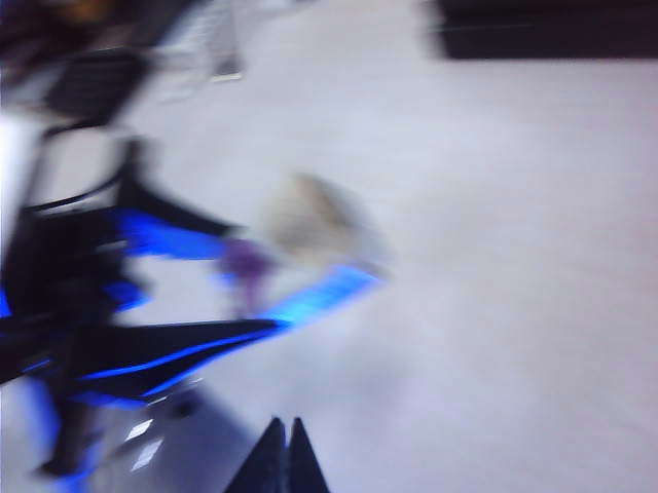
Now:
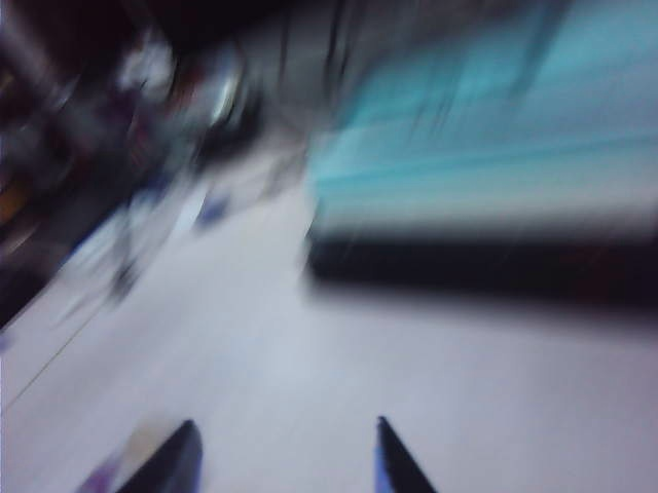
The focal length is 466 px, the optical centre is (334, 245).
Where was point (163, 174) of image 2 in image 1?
out of view
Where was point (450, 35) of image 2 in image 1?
out of view
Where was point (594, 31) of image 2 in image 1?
out of view
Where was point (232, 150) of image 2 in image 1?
out of view
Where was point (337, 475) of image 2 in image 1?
[495, 225]
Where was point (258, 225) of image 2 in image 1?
out of view
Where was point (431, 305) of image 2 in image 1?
[618, 58]
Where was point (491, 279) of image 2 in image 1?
out of view
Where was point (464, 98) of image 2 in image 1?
out of view
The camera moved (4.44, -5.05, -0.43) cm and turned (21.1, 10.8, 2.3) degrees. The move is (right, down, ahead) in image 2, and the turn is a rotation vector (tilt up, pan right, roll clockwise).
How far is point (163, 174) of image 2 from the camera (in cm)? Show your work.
Same point in image 1: out of view, so can't triangulate
Depth by eye: about 81.5 cm
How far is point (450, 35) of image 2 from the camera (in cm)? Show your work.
Same point in image 1: out of view, so can't triangulate
Depth by eye: about 42.4 cm
